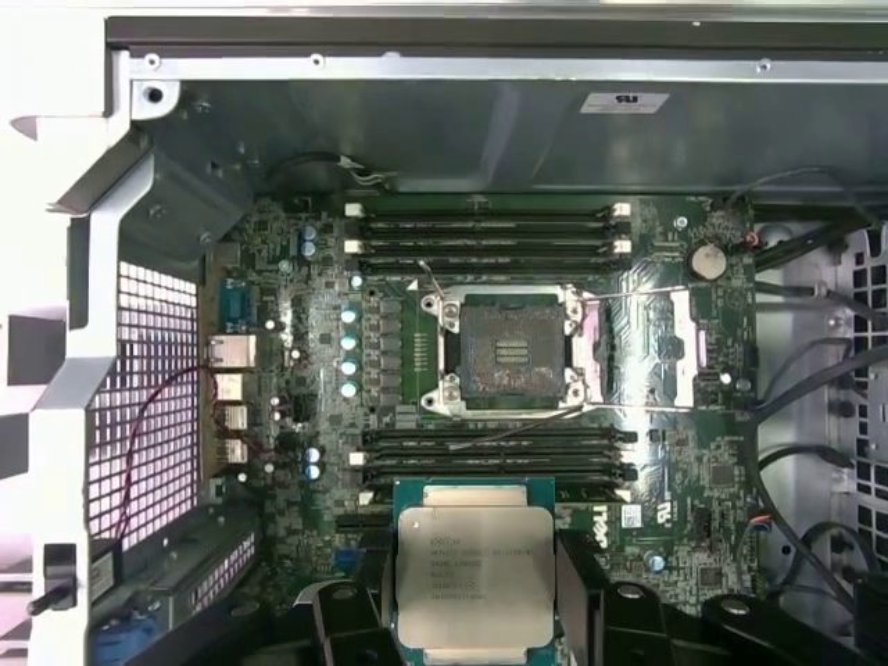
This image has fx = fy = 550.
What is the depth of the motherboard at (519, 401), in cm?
30.8
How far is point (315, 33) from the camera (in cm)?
16.6
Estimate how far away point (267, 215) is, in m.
0.32
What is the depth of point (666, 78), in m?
0.17
